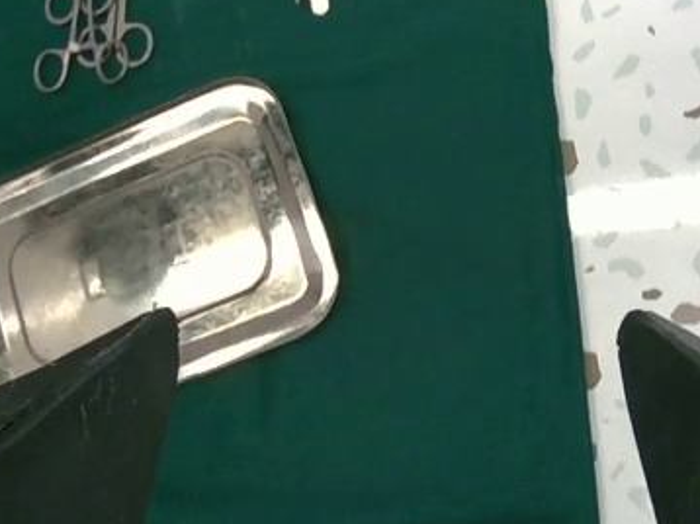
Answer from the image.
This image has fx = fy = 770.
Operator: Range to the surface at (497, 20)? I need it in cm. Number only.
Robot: 44.2
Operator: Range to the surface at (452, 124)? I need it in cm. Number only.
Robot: 44.3
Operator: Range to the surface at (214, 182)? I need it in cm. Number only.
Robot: 47.6
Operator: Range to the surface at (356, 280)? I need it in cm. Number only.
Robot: 44.8
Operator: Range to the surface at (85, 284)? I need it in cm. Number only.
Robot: 49.2
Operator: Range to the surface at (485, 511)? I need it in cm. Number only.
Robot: 41.7
